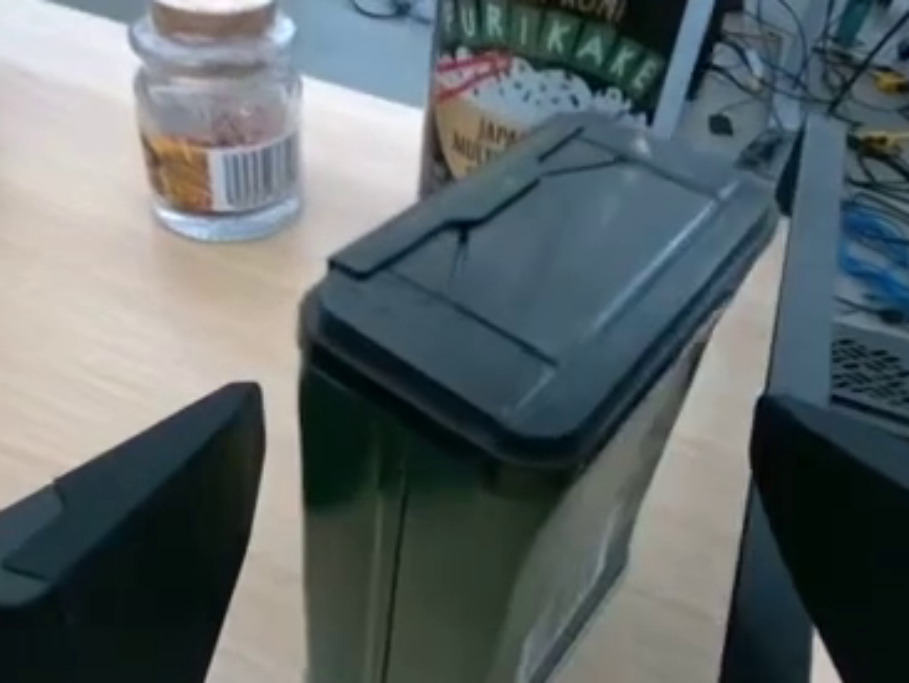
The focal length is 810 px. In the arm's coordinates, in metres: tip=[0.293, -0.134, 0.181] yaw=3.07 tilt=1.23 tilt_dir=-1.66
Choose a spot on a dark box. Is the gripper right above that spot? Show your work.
Dark box: pixel (522, 406)
Going straight down, the gripper lands at: (515, 424)
Gap right in the picture ≈ -0.005 m
Gap up in the picture ≈ -0.025 m, ignoring height (the point only appears above the landing spot because of the viewpoint)
Picture right, in the arm's axes = (cos(yaw), sin(yaw)) = (cos(3.07), sin(3.07)) = (-0.997, 0.072)
Picture up, in the arm's axes = (-sin(yaw), cos(yaw)) = (-0.072, -0.997)
Move = gap right × picture right + gap up × picture up = -0.005 × (-0.997, 0.072) + (-0.025) × (-0.072, -0.997) = (0.007, 0.025) m
Goal = tip + move = (0.293, -0.134) + (0.007, 0.025) = (0.300, -0.109) m
Length of the move = √(0.007² + 0.025²) = 0.026 m
Lined up (within 0.02 m)? 0.026 ≥ 0.02, so no
